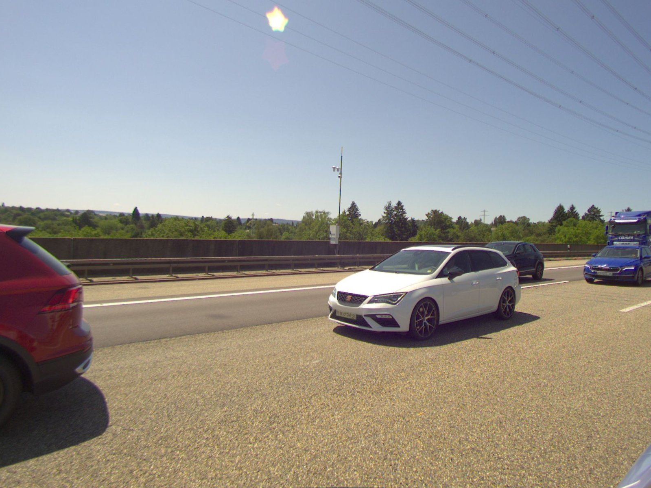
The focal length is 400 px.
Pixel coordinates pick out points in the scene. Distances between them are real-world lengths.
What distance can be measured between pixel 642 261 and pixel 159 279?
1712 centimetres

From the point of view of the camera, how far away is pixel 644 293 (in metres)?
11.8

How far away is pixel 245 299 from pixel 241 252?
783 centimetres

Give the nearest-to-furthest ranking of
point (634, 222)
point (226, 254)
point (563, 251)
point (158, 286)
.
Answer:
point (158, 286)
point (226, 254)
point (634, 222)
point (563, 251)

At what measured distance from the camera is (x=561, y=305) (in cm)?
937

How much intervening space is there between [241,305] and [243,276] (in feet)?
22.7

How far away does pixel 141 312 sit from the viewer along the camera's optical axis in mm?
8223

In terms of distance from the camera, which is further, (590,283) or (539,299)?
(590,283)

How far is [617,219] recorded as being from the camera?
29009mm

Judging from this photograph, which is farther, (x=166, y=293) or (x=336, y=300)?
(x=166, y=293)

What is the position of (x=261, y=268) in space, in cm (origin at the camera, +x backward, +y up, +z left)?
(-1836, -104, 285)

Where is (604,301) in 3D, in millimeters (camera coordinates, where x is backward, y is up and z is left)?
(-10128, -1424, -7198)

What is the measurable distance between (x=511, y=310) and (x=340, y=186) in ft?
44.7

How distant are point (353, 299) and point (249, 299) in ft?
14.0

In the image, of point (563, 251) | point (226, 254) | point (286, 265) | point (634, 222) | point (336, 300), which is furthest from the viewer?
point (563, 251)

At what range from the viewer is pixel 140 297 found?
34.3 feet

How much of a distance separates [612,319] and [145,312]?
30.1 ft

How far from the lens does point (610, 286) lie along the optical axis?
44.9 feet

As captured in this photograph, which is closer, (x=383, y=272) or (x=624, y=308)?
(x=383, y=272)

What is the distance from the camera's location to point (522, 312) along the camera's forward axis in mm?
8430

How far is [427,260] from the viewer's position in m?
7.99

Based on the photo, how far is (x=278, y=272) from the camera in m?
17.1

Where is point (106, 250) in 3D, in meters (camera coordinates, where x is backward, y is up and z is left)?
(-14.60, -0.22, 7.69)
